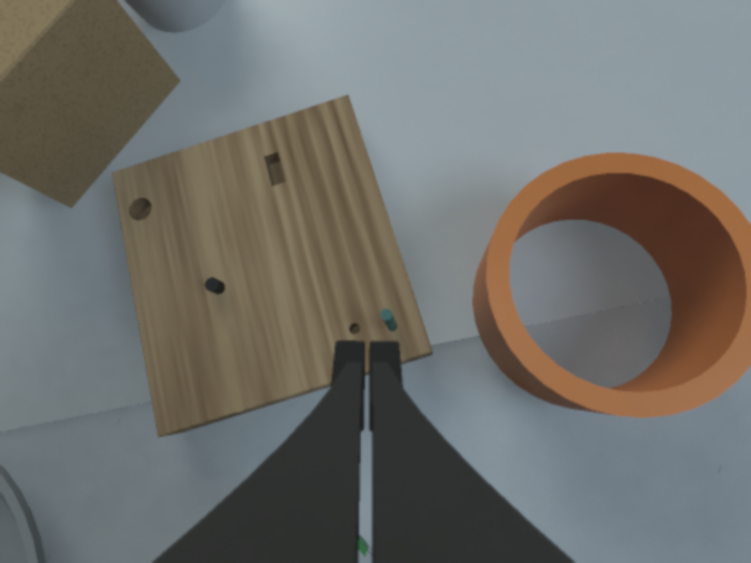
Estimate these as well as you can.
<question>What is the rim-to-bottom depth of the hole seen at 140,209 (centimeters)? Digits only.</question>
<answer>1.0</answer>
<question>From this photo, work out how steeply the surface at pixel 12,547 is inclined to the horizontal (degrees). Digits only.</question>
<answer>0</answer>
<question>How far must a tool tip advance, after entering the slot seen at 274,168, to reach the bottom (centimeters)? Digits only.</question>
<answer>0.8</answer>
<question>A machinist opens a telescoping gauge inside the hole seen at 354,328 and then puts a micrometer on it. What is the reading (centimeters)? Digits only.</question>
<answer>0.5</answer>
